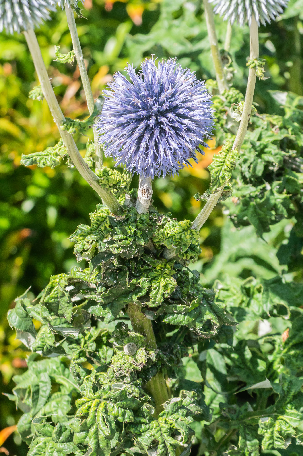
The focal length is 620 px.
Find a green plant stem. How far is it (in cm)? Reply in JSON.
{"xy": [240, 129], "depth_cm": 24.6}
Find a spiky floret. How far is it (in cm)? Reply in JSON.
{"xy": [155, 118], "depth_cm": 25.1}
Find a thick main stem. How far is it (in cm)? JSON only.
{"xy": [137, 313], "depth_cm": 27.5}
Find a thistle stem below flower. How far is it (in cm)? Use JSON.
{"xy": [64, 134], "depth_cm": 22.7}
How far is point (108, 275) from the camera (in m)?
0.258
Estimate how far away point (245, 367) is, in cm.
33.0
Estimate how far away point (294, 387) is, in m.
0.296
